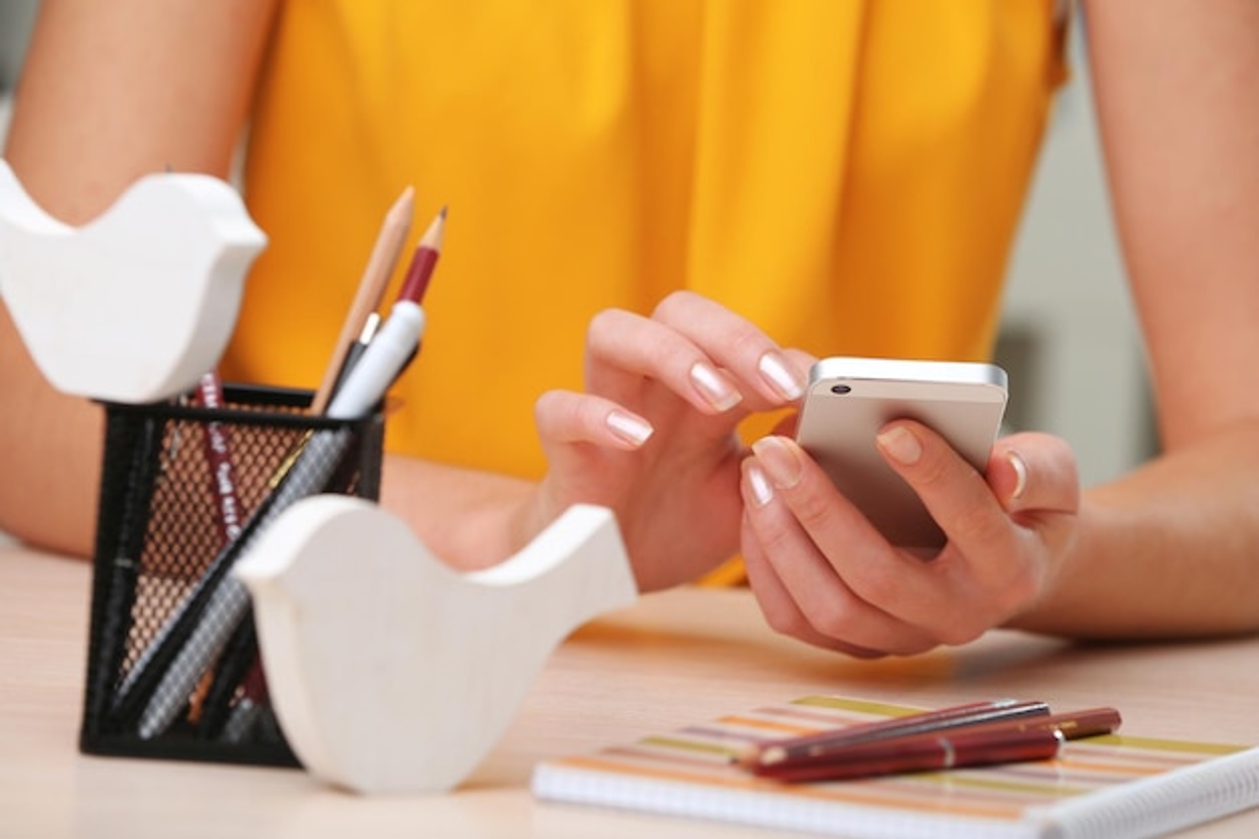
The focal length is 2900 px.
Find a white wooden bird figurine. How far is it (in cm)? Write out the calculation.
Pixel: (415, 636)
Edge pixels: (266, 668), (636, 588)
Apparent span = √((636 − 266)² + (668 − 588)²) = 379 px
Actual span ≈ 9.4 cm
Distance from the camera = focal length × actual span ÷ apparent span = 2900 × 9.4 ÷ 379 = 71.9 cm
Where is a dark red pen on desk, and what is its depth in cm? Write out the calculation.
Pixel: (946, 749)
Edge pixels: (757, 773), (1119, 721)
Apparent span = √((1119 − 757)² + (773 − 721)²) = 366 px
Actual span ≈ 9.4 cm
Distance from the camera = focal length × actual span ÷ apparent span = 2900 × 9.4 ÷ 366 = 74.5 cm
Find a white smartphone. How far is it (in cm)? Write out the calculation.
Pixel: (881, 403)
Edge pixels: (815, 459), (1006, 389)
Apparent span = √((1006 − 815)² + (459 − 389)²) = 203 px
Actual span ≈ 6.3 cm
Distance from the camera = focal length × actual span ÷ apparent span = 2900 × 6.3 ÷ 203 = 90.0 cm
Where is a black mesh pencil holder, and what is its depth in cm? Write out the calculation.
Pixel: (188, 564)
Edge pixels: (139, 753), (256, 391)
Apparent span = √((256 − 139)² + (753 − 391)²) = 380 px
Actual span ≈ 10.1 cm
Distance from the camera = focal length × actual span ÷ apparent span = 2900 × 10.1 ÷ 380 = 77.1 cm
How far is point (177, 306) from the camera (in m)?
0.72
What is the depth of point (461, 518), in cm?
112.8
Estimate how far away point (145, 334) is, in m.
0.73
